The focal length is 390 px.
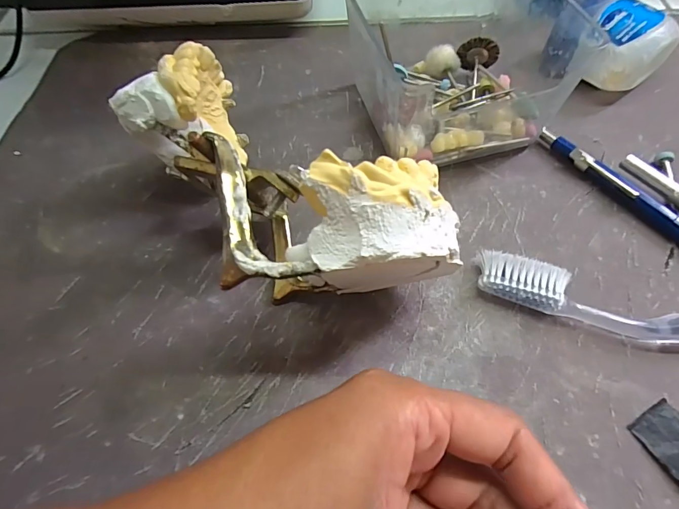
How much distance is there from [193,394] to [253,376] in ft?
0.082

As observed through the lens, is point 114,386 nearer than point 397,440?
No

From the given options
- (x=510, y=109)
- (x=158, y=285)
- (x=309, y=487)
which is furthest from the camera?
(x=510, y=109)

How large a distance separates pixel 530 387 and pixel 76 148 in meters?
0.273

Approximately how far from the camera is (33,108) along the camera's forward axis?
0.841 feet

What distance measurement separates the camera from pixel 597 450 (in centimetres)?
14.8

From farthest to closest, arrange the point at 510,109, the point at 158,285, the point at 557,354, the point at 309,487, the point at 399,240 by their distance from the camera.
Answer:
the point at 510,109, the point at 158,285, the point at 557,354, the point at 399,240, the point at 309,487

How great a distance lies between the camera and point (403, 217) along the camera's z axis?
0.126 metres

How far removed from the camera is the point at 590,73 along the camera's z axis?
232 mm

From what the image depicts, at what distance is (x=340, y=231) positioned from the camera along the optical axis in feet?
0.418

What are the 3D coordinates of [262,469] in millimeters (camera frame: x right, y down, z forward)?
(-18, 49, 91)

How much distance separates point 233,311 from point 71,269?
0.283ft

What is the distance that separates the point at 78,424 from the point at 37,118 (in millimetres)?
202

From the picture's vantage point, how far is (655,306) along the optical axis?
17.4cm

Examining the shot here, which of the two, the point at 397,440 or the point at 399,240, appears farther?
the point at 399,240

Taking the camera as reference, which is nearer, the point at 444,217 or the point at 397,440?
the point at 397,440

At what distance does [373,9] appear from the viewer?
0.714 ft

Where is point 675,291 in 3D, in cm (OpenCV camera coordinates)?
(15.0, 1.7, 17.6)

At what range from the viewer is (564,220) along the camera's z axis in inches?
7.75

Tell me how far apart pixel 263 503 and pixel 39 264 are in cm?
18.0

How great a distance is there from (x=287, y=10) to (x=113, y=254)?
7.52 inches

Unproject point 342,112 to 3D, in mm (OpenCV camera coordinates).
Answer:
(2, -87, 241)

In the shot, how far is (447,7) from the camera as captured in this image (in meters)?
0.229
